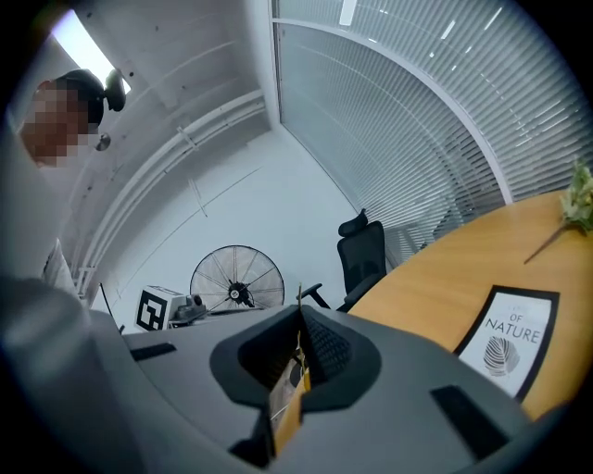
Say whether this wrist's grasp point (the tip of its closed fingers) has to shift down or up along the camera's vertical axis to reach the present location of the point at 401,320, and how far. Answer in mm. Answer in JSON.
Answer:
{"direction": "down", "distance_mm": 159}

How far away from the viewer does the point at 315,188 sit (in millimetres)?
1426

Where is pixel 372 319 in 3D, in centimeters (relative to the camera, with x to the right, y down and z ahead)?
(22.1, 24.8, 35.8)

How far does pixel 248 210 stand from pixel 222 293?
2.856 ft

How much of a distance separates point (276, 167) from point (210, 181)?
0.846m

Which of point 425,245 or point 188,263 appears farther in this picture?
point 188,263

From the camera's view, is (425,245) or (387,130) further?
(425,245)

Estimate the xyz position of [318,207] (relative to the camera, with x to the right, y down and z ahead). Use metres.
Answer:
(0.202, -0.304, 1.408)

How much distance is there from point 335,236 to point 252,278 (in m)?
0.870

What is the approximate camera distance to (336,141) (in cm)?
88.7

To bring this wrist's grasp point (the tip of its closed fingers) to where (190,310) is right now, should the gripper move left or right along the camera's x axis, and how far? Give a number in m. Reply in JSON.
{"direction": "left", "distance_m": 0.138}

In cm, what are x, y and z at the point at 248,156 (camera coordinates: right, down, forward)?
(-61.4, -99.6, 153.7)

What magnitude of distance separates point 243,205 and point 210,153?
1010mm

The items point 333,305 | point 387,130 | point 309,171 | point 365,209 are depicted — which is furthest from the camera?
point 309,171

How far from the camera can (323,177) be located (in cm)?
134.7

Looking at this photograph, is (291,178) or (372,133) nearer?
(372,133)

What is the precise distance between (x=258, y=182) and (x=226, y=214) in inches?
19.92

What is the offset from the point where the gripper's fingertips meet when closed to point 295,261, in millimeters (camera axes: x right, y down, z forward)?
(-27, 187, 1271)

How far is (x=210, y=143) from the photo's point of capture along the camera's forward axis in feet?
5.197

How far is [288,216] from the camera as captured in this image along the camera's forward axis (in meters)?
1.421

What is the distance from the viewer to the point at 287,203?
1436 mm

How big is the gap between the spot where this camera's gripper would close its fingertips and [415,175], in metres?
0.830

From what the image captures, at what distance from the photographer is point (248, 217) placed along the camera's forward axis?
1.440 meters

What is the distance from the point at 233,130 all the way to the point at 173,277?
2119 mm

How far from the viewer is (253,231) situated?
1.421 m

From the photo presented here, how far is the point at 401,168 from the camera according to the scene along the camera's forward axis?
0.602 meters

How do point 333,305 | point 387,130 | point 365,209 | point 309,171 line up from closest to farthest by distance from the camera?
point 387,130, point 365,209, point 333,305, point 309,171
